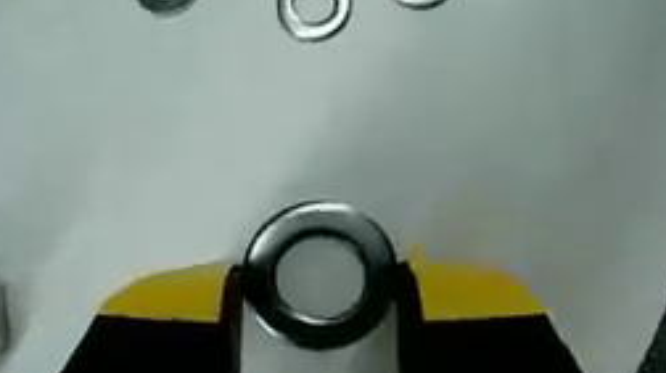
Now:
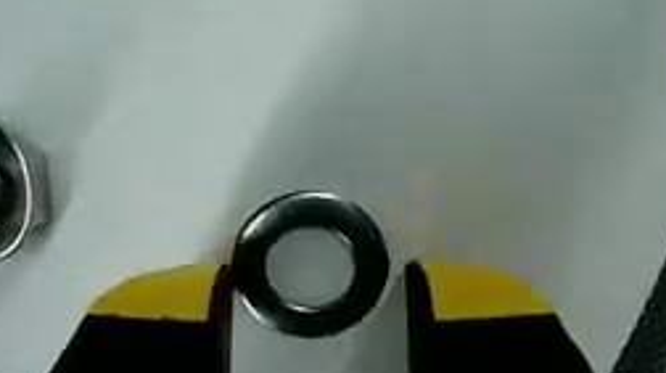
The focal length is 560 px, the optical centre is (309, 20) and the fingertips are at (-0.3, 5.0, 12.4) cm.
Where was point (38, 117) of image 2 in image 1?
out of view
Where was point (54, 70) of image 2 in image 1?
[13, 201]
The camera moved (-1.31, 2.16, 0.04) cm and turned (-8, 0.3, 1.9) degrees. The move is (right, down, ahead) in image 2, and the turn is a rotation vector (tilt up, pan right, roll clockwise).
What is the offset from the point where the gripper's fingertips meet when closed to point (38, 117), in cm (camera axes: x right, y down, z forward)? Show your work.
Match in image 1: out of view, so can't triangulate
Depth by eye ≈ 13.1 cm
Right of the camera ≈ -7.0 cm
Down from the camera ≈ 2.5 cm
From the fingertips = (right, down, depth) − fingertips = (-7.0, 2.5, 13.1) − (-0.3, 5.0, 12.4) = (-6.7, -2.5, 0.7) cm
Between the fingers? no
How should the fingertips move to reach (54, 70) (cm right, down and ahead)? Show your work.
Match in image 1: (13, 201)
Lens distortion: too large to triangulate
Depth by eye ≈ 13.4 cm
Right of the camera ≈ -6.6 cm
Down from the camera ≈ 1.3 cm
From the fingertips = (right, down, depth) − fingertips = (-6.6, 1.3, 13.4) − (-0.3, 5.0, 12.4) = (-6.3, -3.7, 1.0) cm
Between the fingers? no
